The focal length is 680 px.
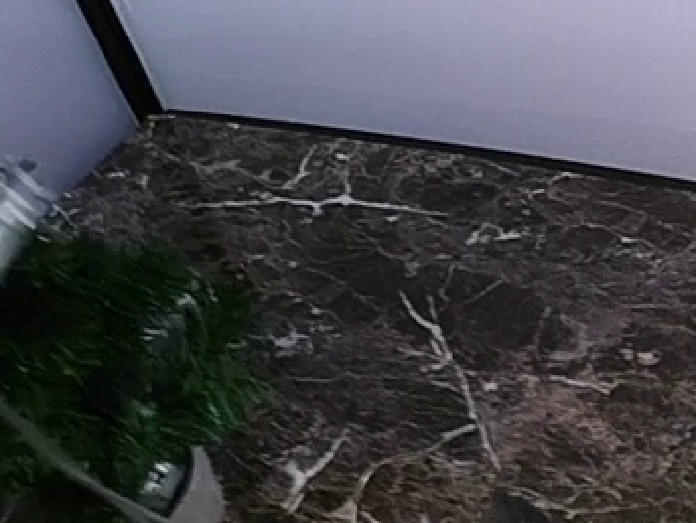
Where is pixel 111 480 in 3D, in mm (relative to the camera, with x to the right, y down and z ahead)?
(-102, 99, 278)

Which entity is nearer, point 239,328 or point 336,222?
point 239,328

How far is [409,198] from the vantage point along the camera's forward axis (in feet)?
1.963

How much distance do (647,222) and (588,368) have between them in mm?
147

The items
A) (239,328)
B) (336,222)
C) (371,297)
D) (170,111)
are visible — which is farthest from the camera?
(170,111)

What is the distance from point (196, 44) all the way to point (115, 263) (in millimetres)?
536

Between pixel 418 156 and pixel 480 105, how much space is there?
0.250 feet

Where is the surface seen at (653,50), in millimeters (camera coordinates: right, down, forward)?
(247, -160, 484)

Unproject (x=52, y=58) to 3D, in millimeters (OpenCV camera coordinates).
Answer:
(-365, -250, 755)

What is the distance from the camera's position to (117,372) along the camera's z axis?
272mm

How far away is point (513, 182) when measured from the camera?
0.578 meters

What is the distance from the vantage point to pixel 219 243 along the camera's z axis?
62.0 cm

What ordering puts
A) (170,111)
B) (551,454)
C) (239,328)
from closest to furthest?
(239,328), (551,454), (170,111)

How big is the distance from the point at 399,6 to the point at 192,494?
0.444m

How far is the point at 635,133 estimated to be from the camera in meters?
0.548

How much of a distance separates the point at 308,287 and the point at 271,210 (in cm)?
11.6

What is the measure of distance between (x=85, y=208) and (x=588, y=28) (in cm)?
55.7

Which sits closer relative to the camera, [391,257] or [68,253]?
[68,253]

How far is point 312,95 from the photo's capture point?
2.376 feet

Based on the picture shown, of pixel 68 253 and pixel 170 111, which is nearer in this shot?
pixel 68 253

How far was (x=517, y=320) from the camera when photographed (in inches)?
18.77

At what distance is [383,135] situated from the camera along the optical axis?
2.256 ft

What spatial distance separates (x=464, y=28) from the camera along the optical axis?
56.5 cm
